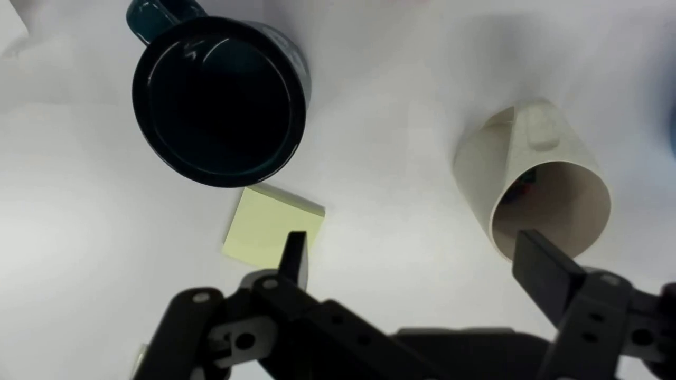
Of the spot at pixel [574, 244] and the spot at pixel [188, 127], the spot at pixel [574, 244] is higher.
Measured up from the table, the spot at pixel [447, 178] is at 0 millimetres.
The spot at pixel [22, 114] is 0 millimetres above the table.
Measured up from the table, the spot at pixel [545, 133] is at 89 millimetres.
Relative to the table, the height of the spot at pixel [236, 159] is 82 millimetres.
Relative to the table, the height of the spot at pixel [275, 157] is 95 millimetres.
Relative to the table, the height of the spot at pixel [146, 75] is 90 millimetres.
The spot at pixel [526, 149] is 93 millimetres above the table.
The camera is 316 millimetres above the table.
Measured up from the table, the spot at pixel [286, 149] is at 95 millimetres.
